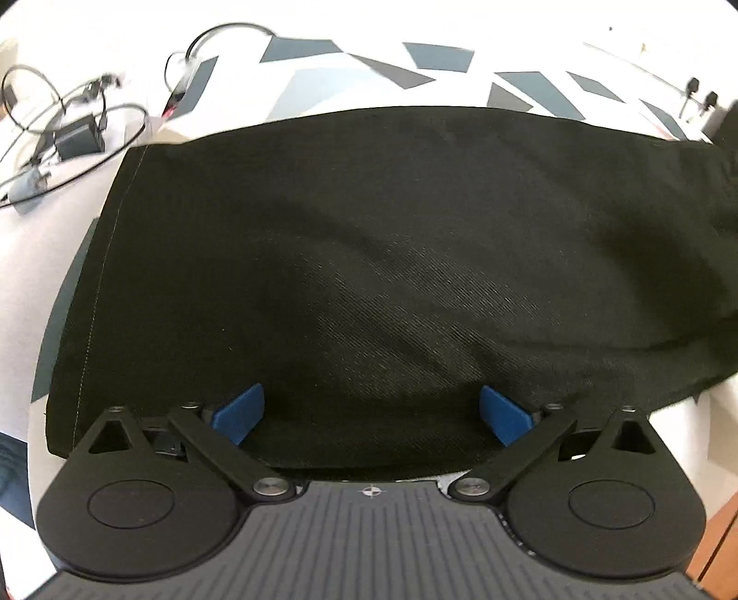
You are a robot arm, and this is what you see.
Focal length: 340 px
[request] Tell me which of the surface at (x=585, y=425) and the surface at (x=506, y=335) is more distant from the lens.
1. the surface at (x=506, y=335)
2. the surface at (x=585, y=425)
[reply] 1
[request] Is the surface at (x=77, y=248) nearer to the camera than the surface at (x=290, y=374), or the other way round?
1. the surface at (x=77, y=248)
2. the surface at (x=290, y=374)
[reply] 2
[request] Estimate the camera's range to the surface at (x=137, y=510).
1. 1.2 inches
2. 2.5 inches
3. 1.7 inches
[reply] 3
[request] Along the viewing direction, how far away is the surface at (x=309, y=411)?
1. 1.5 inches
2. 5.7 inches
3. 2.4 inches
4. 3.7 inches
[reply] 2
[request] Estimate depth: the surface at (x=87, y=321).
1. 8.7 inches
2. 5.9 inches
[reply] 2
